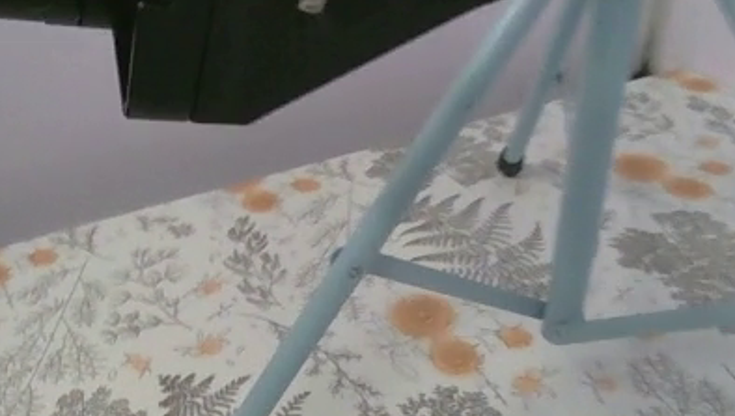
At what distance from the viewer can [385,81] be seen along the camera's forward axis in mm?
705

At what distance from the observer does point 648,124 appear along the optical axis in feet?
2.264

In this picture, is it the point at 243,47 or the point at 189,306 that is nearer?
the point at 243,47

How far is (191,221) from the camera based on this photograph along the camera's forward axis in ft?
1.936

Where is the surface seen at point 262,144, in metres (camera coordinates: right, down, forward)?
(-0.091, -0.053, 0.684)

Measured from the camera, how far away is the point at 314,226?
0.579m

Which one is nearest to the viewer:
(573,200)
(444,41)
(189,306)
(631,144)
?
(573,200)

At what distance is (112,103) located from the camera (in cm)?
61.6

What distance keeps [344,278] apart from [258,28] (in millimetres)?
232

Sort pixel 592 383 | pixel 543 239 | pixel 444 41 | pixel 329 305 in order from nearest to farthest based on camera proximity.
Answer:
pixel 329 305
pixel 592 383
pixel 543 239
pixel 444 41

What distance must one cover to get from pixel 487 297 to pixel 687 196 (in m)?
0.260

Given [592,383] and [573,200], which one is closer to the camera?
[573,200]

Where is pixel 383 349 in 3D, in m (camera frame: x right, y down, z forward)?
(0.008, 0.084, 0.471)

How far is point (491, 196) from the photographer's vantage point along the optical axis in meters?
0.607

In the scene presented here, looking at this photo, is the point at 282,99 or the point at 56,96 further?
the point at 56,96

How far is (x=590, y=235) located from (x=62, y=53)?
40.2 centimetres

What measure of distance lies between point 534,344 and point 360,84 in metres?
0.306

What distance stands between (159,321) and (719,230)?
0.377m

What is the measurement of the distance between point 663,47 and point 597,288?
0.367 meters

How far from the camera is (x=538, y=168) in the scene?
2.086 ft

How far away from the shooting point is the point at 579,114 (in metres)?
0.336

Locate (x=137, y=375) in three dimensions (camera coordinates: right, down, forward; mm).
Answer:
(-136, 99, 455)

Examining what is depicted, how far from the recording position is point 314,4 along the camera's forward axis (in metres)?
0.111
